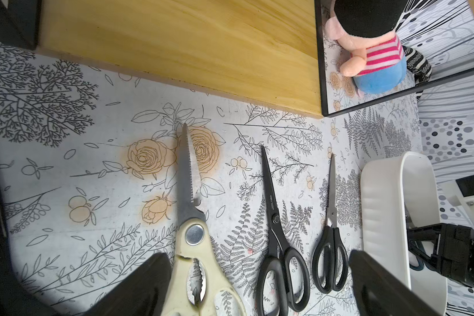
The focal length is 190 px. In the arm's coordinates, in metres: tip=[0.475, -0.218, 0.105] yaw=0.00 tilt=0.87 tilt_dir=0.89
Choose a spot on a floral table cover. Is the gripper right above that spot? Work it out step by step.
Floral table cover: at (82, 127)
Spot straight below the gripper: (198, 230)
Error right in the picture ≈ -0.079 m
Error up in the picture ≈ 0.070 m
Picture right, in the arm's axes = (cos(yaw), sin(yaw)) = (cos(0.00), sin(0.00)) = (1.000, 0.000)
Picture up, in the arm's axes = (-sin(yaw), cos(yaw)) = (0.000, 1.000)
Move = error right × picture right + error up × picture up = -0.079 × (1.000, 0.000) + 0.070 × (0.000, 1.000) = (-0.079, 0.070) m
New position = tip + move = (0.475, -0.218) + (-0.079, 0.070) = (0.396, -0.148) m
Length of the move = √((-0.079)² + 0.070²) = 0.106 m
Lined up (within 0.02 m)? 0.106 ≥ 0.02, so no
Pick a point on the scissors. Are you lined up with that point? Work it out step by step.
Scissors: at (276, 264)
Spot straight below the gripper: (198, 230)
Error right in the picture ≈ 0.086 m
Error up in the picture ≈ -0.043 m
Picture right, in the arm's axes = (cos(yaw), sin(yaw)) = (cos(0.00), sin(0.00)) = (1.000, 0.000)
Picture up, in the arm's axes = (-sin(yaw), cos(yaw)) = (0.000, 1.000)
Move = error right × picture right + error up × picture up = 0.086 × (1.000, 0.000) + (-0.043) × (0.000, 1.000) = (0.086, -0.043) m
New position = tip + move = (0.475, -0.218) + (0.086, -0.043) = (0.561, -0.261) m
Length of the move = √(0.086² + (-0.043)²) = 0.096 m
Lined up (within 0.02 m)? 0.096 ≥ 0.02, so no
